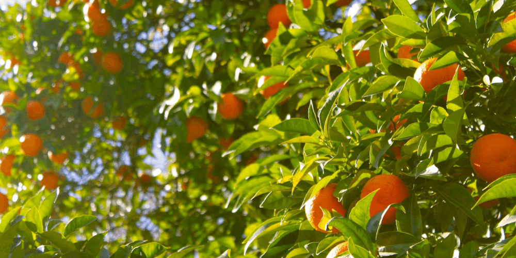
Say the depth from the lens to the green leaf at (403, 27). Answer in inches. It's 34.0 in away.
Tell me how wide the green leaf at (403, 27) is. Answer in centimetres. Best guess: 2.9 cm.
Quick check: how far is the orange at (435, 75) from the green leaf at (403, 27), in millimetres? I'd say 83 mm.
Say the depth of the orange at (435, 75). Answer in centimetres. Around 85.1 cm.
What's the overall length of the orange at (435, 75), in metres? It's about 0.071 m long.
